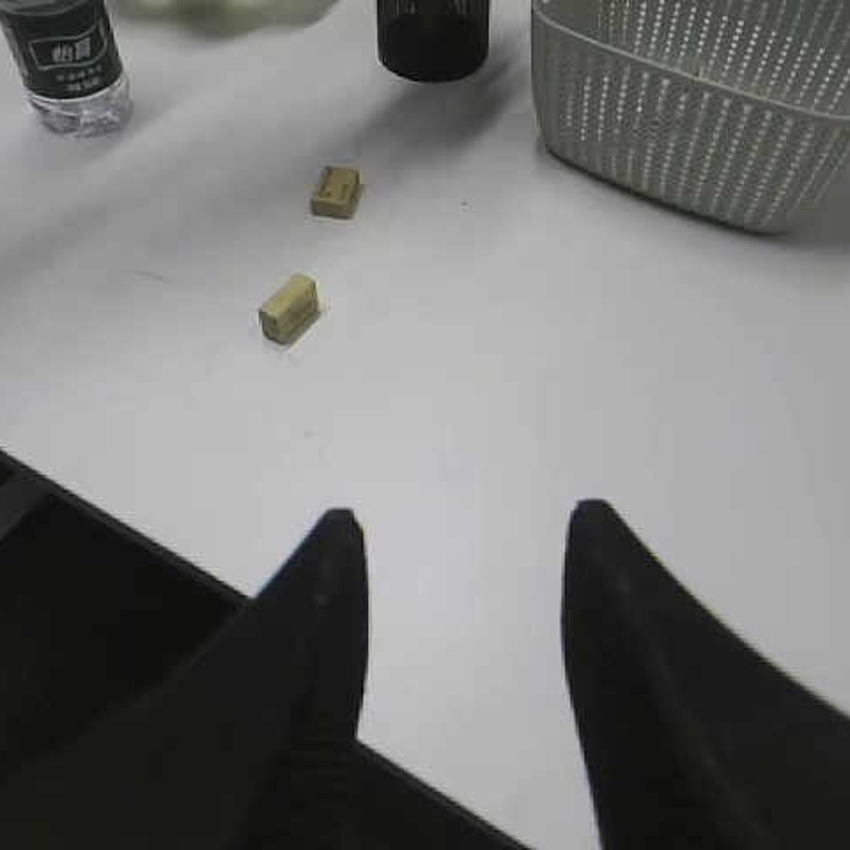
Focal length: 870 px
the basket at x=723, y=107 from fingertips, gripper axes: Right: 13.7 cm / up: 2.1 cm / forward: 36.5 cm.
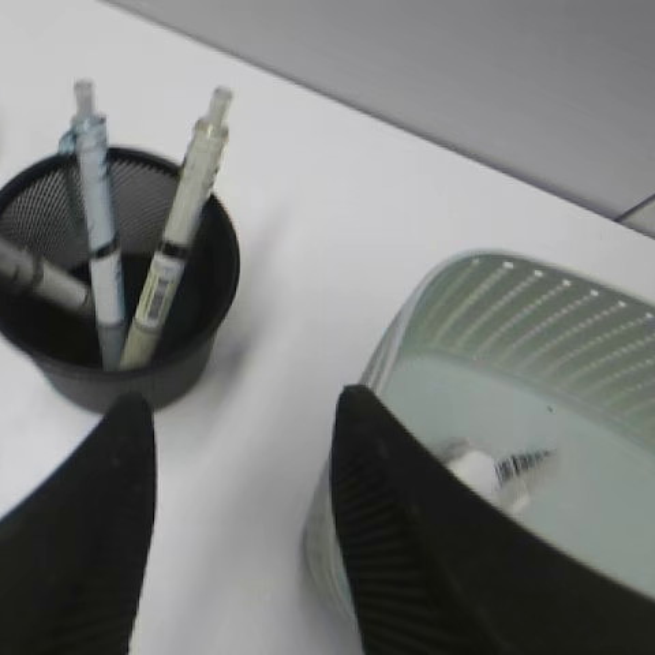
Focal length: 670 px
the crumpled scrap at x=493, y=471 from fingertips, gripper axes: Right: 11.3 cm / down: 12.3 cm / forward: 14.3 cm.
